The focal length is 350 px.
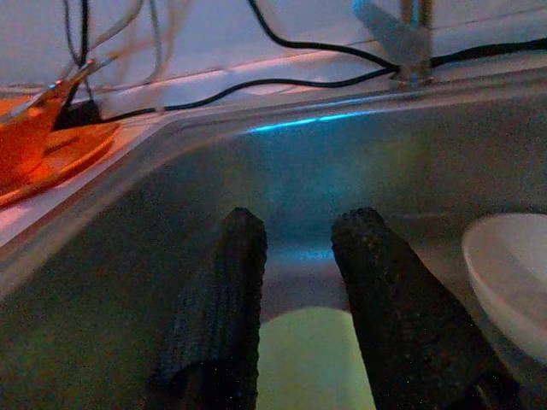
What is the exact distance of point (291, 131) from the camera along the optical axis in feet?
1.00

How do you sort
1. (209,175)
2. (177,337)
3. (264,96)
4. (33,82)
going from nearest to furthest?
(177,337) < (209,175) < (264,96) < (33,82)

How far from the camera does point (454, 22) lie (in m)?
0.31

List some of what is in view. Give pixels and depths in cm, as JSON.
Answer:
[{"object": "faucet", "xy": [397, 31], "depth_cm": 26.8}]

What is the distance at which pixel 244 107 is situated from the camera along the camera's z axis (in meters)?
0.35

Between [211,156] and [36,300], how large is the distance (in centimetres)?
17.3

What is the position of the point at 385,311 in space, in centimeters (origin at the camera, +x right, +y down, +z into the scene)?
(2.2, 2.1, 6.6)

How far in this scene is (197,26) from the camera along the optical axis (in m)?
0.37

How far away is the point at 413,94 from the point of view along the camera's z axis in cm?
28.6

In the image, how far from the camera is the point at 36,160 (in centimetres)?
31.9

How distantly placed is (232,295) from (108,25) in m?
0.43

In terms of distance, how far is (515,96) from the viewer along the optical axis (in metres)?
0.25

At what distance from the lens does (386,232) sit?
83 millimetres

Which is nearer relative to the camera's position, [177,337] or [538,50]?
[177,337]

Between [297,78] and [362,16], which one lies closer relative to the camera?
[362,16]

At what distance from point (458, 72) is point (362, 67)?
0.09m

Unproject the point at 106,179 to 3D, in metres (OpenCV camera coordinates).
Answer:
(-0.132, -0.017, 0.272)

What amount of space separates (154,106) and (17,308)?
0.29 m
